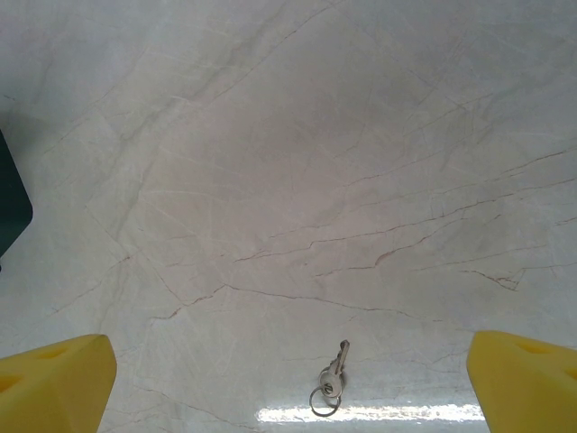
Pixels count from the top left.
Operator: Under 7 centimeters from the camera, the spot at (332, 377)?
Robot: No
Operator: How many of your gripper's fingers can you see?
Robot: Two
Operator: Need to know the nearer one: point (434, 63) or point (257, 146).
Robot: Point (434, 63)
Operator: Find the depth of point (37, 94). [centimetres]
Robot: Approximately 29.1 centimeters
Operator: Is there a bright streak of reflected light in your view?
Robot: Yes, near the bottom
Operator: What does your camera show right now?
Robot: A pale marbled surface with a metal key ring holding at least one key near the bottom, yellow gripper fingers at the lower corners, and part of a dark object at the left edge.
